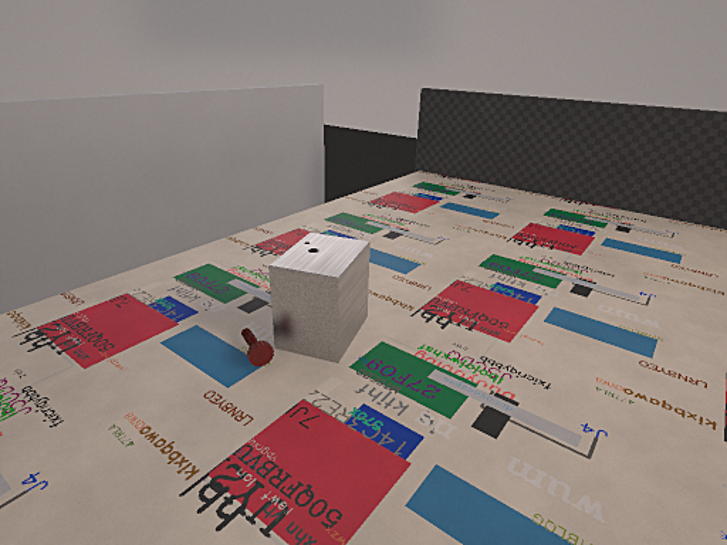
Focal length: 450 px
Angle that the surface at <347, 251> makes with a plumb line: 90 deg
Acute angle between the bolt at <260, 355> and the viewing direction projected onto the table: 33 deg
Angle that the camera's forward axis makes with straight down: 64 deg
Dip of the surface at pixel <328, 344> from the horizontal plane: 90 deg
